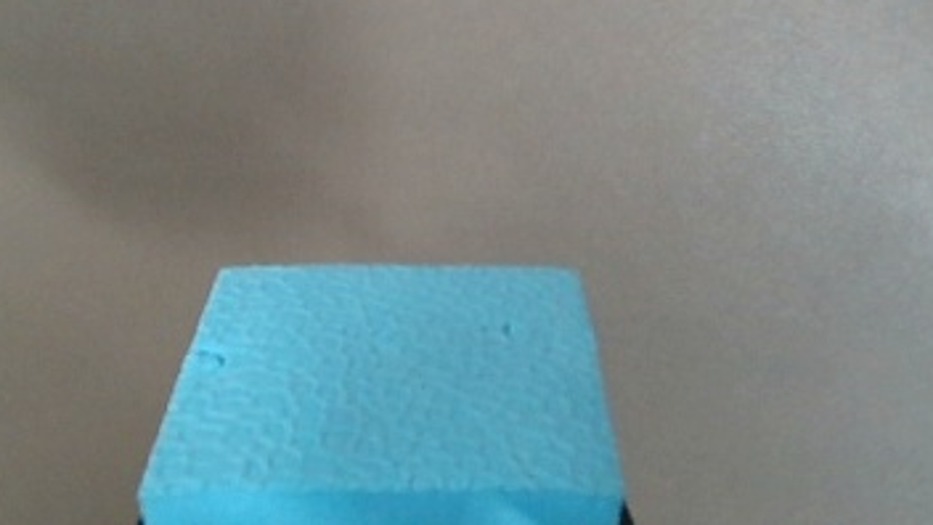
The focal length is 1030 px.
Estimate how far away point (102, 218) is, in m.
0.275
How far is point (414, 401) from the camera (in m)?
0.134
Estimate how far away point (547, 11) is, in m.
0.259
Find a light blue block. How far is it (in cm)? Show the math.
Pixel: (385, 491)
Edge pixels: (144, 518), (616, 518)
Size in pixels = 616 − 144 = 472 px
Actual size ≈ 5.5 cm
Distance from the camera = focal length × actual size / size in pixels = 1030 × 5.5 / 472 = 12.0 cm
